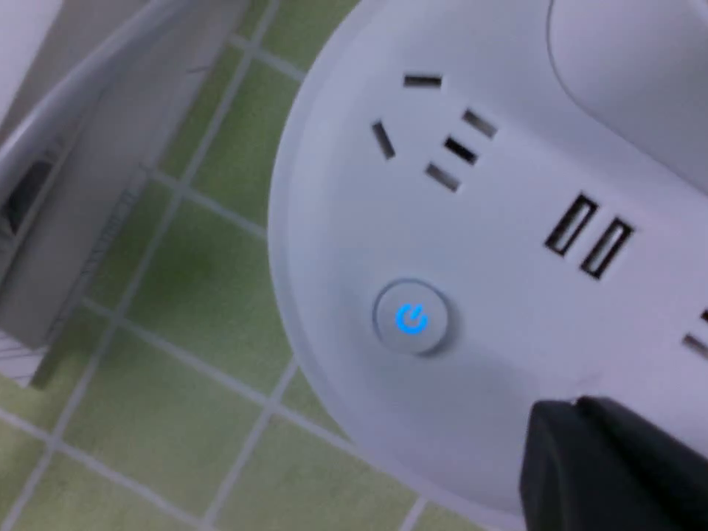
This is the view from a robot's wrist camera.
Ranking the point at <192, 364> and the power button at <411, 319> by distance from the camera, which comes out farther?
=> the point at <192, 364>
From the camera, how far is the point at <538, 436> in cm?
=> 11.4 centimetres
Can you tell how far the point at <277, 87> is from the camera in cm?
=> 16.8 centimetres
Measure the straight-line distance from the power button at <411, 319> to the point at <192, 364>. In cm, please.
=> 6.6 centimetres
